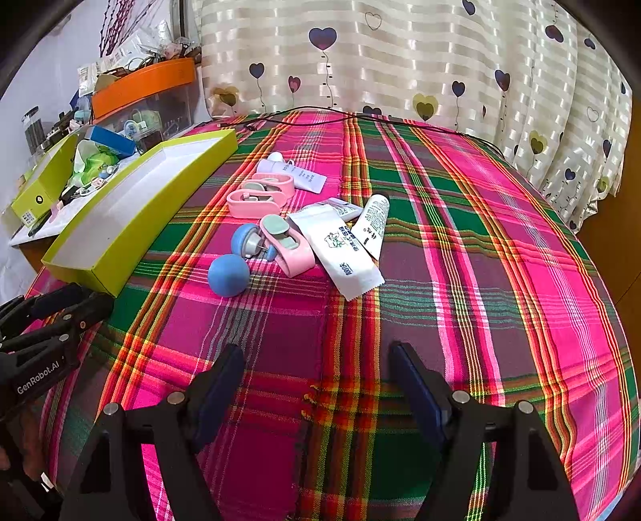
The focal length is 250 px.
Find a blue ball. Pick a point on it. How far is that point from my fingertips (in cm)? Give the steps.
Where the fingertips would meet: at (320, 349), depth ≈ 12.9 cm
Blue ball: at (228, 275), depth ≈ 13.4 cm
Ahead = object depth − fingertip depth = 13.4 − 12.9 = 0.5 cm
Right of the fingertips ≈ -5.2 cm
Down from the fingertips ≈ -4.0 cm
Straight-line distance = √(ahead² + right² + down²) = √(0.5² + (-5.2)² + (-4.0)²) = 6.6 cm
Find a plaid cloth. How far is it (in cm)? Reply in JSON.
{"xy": [501, 303], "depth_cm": 13.8}
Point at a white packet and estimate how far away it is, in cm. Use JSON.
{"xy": [341, 254], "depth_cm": 14.6}
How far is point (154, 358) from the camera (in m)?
0.117
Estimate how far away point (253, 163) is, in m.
0.279
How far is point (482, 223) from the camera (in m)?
0.199
